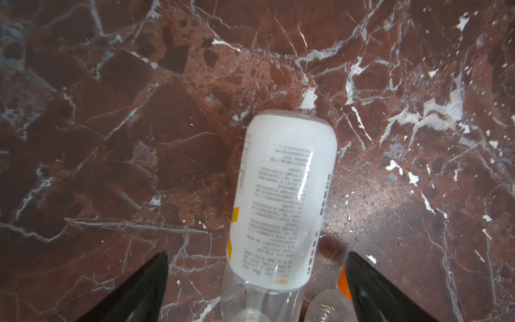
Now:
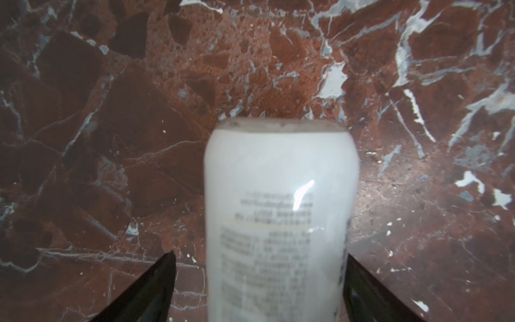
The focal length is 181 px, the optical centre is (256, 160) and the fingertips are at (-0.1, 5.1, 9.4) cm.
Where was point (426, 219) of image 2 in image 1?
[370, 192]
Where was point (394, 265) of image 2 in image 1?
[352, 227]
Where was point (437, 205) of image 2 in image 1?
[376, 182]
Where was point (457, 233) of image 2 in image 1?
[389, 202]
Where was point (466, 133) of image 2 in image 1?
[389, 135]
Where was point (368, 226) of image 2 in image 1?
[333, 197]
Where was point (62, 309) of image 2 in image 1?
[76, 277]
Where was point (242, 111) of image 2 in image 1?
[249, 113]
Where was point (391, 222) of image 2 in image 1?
[348, 194]
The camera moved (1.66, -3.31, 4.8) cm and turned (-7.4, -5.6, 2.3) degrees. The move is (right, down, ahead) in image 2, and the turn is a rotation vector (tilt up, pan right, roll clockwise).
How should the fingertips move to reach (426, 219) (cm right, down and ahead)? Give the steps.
Match in image 1: (370, 192)
Lens distortion: small
Corrected for the turn = (370, 192) rotated by (7.4, 5.6, -2.3) degrees = (395, 164)
Shift in y = 164 - 219 = -55 px
Pixels from centre = 164 - 160 = 4 px
Depth = (focal length * move down - pixels from centre * move ahead) / shift = (181 * (-3.31) - 4 * 4.8) / (-55) = (-599.11 - 19.2) / (-55) = -618.31 / (-55) = 11.2 cm
Right of the camera ≈ 10.6 cm
Down from the camera ≈ 3.5 cm
From the fingertips = (right, down, depth) - fingertips = (10.6, 3.5, 11.2) - (-0.1, 5.1, 9.4) = (10.7, -1.6, 1.8) cm
If I closed now, would that point be between the fingertips? no
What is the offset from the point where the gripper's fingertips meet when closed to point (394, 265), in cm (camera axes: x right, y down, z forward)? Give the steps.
Match in image 1: (352, 227)
Lens distortion: small
Corrected for the turn = (352, 227) rotated by (7.4, 5.6, -2.3) degrees = (374, 200)
Shift in y = 200 - 265 = -65 px
Pixels from centre = 200 - 160 = 40 px
Depth = (focal length * move down - pixels from centre * move ahead) / shift = (181 * (-3.31) - 40 * 4.8) / (-65) = (-599.11 - 192) / (-65) = -791.11 / (-65) = 12.2 cm
Right of the camera ≈ 9.4 cm
Down from the camera ≈ 6.6 cm
From the fingertips = (right, down, depth) - fingertips = (9.4, 6.6, 12.2) - (-0.1, 5.1, 9.4) = (9.5, 1.5, 2.8) cm
If I closed now, would that point be between the fingertips? no
